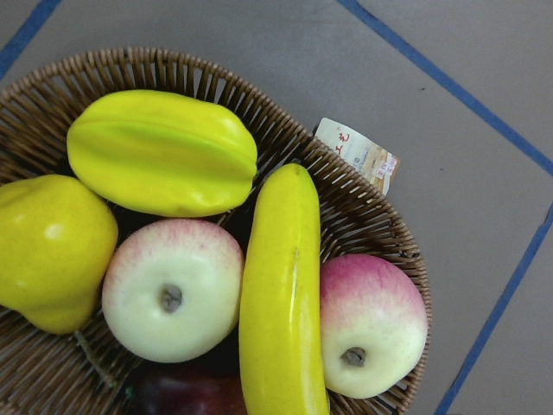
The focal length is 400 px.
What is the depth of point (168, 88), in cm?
23.6
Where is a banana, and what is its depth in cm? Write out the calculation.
Location: (279, 328)
Edges: (242, 292), (318, 288)
Apparent size = √((318 − 242)² + (292 − 288)²) = 76 px
True size ≈ 3.9 cm
Depth = focal length × true size / apparent size = 400 × 3.9 / 76 = 20.5 cm
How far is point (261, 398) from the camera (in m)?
0.185
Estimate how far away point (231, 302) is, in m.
0.205
